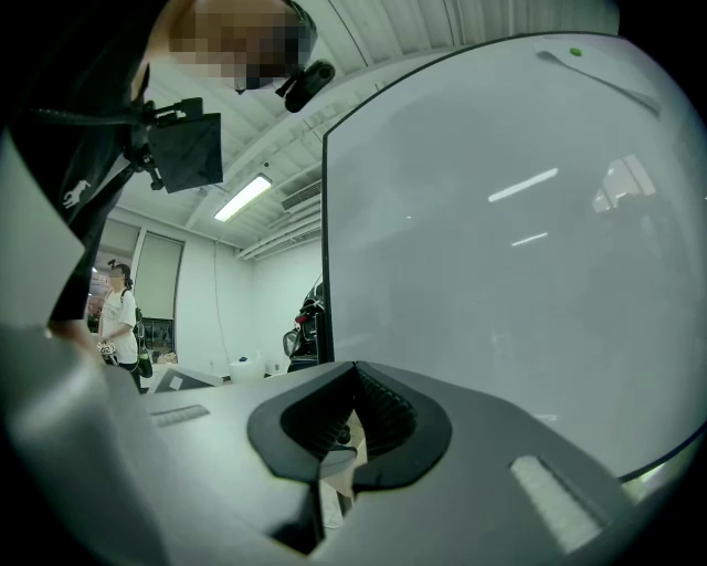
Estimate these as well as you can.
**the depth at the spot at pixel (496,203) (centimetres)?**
about 16.5cm

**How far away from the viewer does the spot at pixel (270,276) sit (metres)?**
about 3.544m

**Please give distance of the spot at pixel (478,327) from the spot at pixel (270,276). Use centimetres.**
about 396.7cm

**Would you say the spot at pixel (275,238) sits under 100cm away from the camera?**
no

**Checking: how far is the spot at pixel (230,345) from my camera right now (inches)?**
about 121.9in

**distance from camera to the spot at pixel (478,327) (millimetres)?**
about 172mm

